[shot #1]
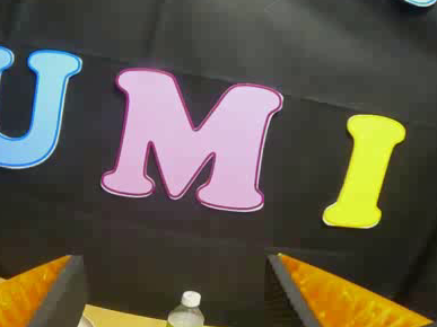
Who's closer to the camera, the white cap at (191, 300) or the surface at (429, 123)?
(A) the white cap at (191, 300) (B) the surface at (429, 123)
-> (A) the white cap at (191, 300)
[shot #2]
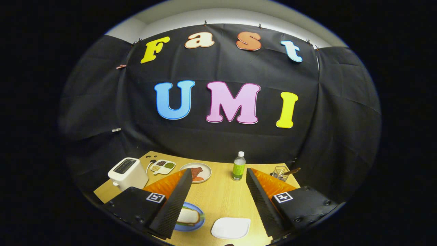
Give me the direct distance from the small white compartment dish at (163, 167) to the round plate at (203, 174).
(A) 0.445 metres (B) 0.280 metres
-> (B) 0.280 metres
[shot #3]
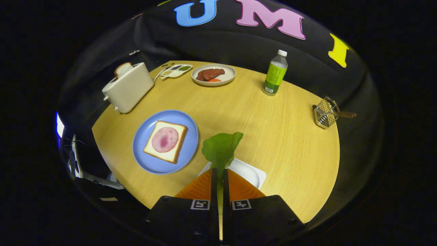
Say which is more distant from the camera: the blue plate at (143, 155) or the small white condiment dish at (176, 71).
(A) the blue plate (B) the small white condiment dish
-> (B) the small white condiment dish
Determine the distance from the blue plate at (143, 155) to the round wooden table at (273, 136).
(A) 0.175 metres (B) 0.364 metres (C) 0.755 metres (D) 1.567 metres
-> (B) 0.364 metres
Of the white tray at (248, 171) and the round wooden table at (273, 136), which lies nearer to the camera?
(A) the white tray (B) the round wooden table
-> (A) the white tray
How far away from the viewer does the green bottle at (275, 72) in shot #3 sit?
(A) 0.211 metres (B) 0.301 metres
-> (B) 0.301 metres
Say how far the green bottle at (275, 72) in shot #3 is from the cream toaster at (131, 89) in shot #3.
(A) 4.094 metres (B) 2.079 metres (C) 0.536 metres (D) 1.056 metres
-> (C) 0.536 metres
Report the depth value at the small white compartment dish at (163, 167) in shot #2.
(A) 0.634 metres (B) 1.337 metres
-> (A) 0.634 metres
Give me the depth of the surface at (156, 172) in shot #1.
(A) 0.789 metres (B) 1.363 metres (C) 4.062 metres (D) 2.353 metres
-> (A) 0.789 metres
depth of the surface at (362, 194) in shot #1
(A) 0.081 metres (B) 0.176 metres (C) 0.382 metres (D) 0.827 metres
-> (D) 0.827 metres
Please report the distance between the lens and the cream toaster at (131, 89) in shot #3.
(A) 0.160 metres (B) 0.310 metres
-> (B) 0.310 metres
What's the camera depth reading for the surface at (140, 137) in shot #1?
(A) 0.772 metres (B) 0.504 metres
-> (A) 0.772 metres
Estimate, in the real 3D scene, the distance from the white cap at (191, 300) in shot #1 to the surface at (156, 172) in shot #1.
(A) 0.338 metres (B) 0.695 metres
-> (A) 0.338 metres
